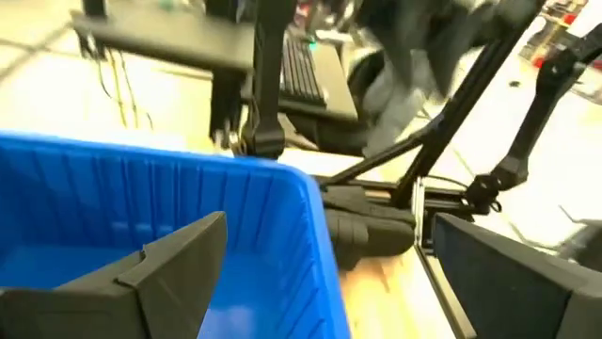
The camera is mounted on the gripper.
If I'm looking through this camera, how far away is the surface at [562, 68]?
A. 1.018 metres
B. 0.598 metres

B

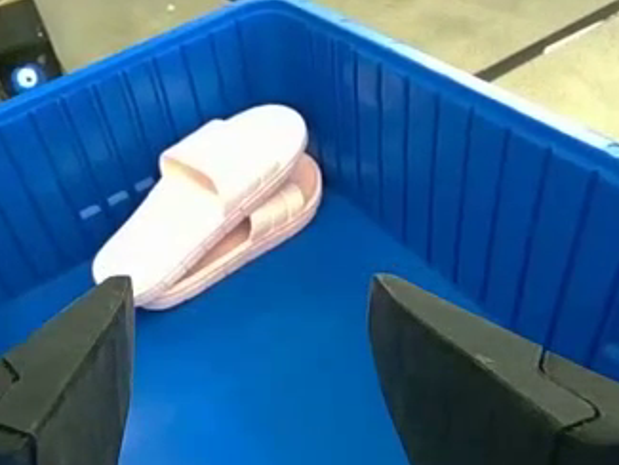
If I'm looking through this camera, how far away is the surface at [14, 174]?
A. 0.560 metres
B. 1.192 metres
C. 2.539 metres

A

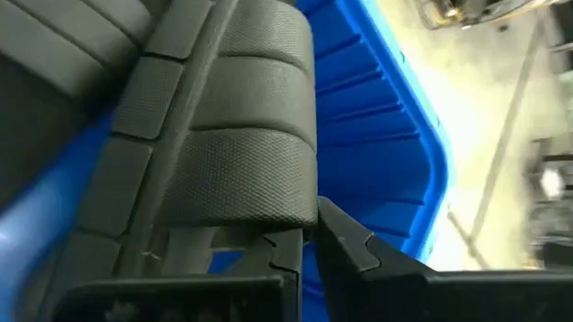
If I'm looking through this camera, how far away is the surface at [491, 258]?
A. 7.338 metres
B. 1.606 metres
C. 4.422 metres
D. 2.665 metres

D

